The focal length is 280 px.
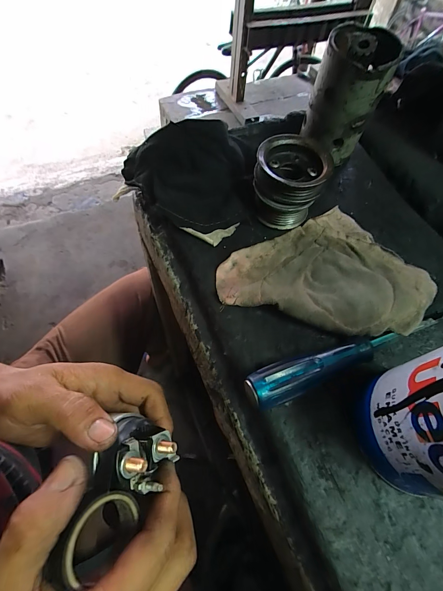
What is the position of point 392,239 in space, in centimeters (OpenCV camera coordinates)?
(18.2, -6.0, 29.7)

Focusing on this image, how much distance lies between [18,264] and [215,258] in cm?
133.4

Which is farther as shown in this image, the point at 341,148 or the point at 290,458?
the point at 341,148

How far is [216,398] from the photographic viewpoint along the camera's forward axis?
258 mm

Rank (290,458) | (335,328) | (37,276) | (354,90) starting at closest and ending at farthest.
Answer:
1. (290,458)
2. (335,328)
3. (354,90)
4. (37,276)

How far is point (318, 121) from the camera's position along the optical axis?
303 millimetres

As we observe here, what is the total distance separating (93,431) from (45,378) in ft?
0.178

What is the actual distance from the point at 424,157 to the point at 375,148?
0.188 feet

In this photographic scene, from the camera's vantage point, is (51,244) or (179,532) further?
(51,244)

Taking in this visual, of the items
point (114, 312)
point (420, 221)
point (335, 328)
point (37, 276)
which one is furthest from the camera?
point (37, 276)

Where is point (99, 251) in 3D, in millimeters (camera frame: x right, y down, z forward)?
(-541, -194, 1264)

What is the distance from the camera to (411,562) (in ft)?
0.558

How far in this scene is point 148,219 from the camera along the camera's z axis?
31.9 cm

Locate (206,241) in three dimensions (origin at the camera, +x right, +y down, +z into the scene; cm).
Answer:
(-1.5, -5.3, 27.8)

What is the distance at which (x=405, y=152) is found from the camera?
353 mm

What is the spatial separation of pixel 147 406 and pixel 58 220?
1431mm

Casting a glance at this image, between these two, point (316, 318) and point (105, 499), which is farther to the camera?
point (316, 318)

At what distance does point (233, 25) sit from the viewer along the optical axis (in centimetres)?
205.4

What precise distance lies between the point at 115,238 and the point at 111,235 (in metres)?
0.024

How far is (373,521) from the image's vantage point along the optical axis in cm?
17.9

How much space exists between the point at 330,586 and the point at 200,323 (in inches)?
7.73

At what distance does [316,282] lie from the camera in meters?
0.254

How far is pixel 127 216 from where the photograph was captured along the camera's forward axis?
4.553ft
